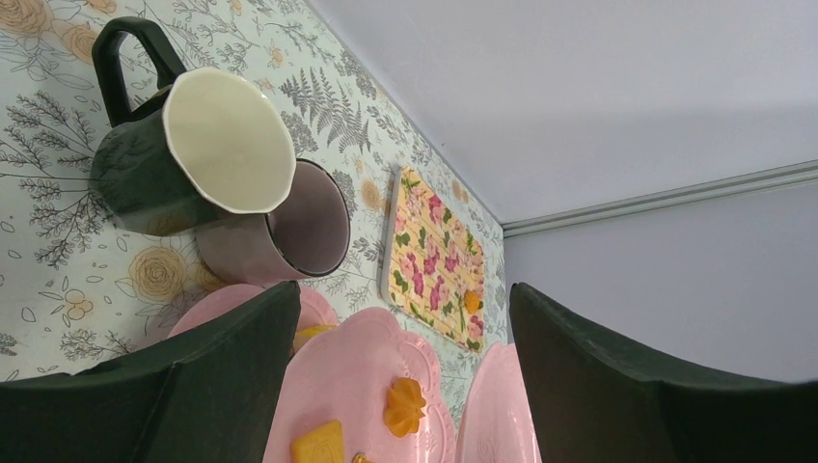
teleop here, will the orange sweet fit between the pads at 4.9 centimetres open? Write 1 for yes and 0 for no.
1

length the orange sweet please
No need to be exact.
4 centimetres.

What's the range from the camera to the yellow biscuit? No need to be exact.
24 centimetres.

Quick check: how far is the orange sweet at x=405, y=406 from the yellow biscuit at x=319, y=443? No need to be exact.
8 centimetres.

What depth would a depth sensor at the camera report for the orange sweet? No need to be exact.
31 centimetres.

